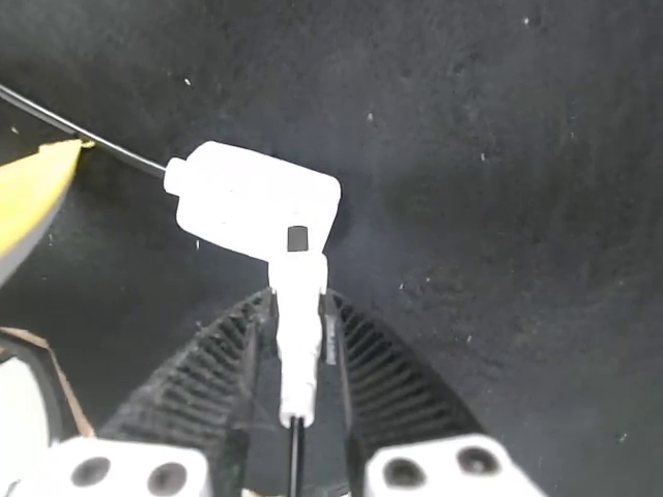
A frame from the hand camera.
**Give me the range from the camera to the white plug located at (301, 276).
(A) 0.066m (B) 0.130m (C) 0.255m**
B

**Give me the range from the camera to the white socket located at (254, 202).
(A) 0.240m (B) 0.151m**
B

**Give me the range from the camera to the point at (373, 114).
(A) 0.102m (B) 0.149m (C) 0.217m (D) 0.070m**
B

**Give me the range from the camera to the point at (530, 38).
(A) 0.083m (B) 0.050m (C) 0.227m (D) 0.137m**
D

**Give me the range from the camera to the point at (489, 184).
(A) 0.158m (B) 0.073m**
A

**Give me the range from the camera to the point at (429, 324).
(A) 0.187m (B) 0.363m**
A

